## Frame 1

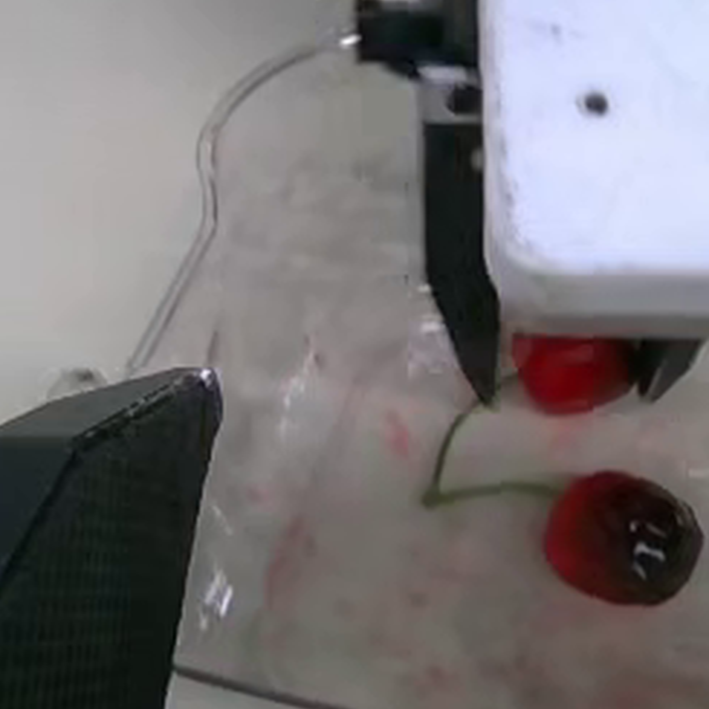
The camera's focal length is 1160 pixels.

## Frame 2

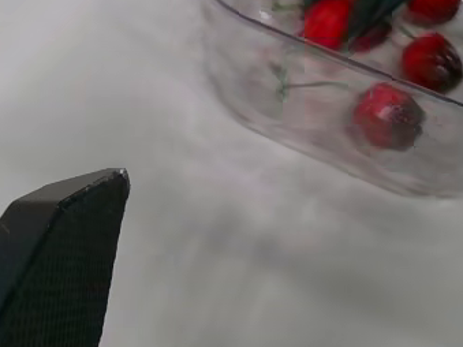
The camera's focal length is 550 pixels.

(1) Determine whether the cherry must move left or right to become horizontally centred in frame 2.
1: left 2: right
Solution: 1
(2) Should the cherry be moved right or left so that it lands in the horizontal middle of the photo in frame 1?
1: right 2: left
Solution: 2
